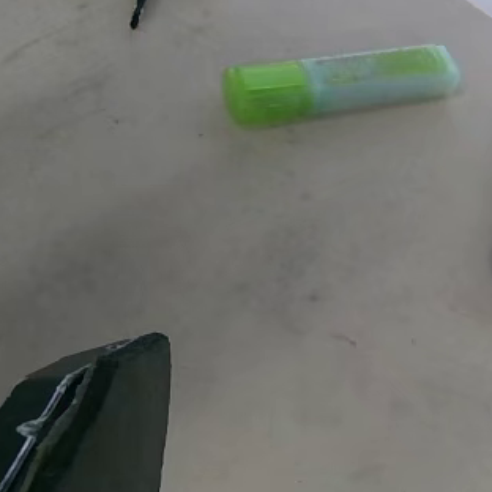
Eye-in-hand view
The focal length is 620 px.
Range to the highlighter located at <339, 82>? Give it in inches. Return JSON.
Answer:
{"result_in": 9.2}
